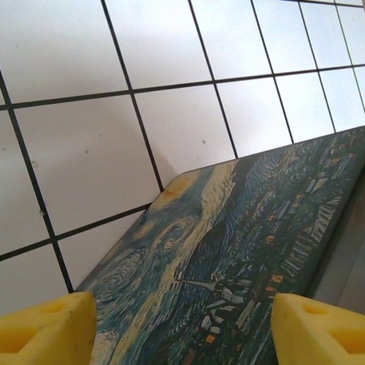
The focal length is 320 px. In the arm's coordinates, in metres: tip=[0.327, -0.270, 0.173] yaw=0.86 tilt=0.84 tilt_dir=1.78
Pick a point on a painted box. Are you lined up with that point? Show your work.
Painted box: at (245, 240)
Where the gripper would land if lowered straight down: (55, 274)
Offset right in the picture: about 0.047 m
Offset up in the picture: about 0.021 m
Picture right, in the arm's axes = (cos(yaw), sin(yaw)) = (cos(0.86), sin(0.86)) = (0.652, 0.758)
Picture up, in the arm's axes = (-sin(yaw), cos(yaw)) = (-0.758, 0.652)
Move = offset right * picture right + offset up * picture up = 0.047 * (0.652, 0.758) + 0.021 * (-0.758, 0.652) = (0.015, 0.049) m
New position = tip + move = (0.327, -0.270) + (0.015, 0.049) = (0.342, -0.221) m
Distance to move = sqrt(0.015^2 + 0.049^2) = 0.051 m
Lined up (within 0.02 m)? 0.051 >= 0.02, so no
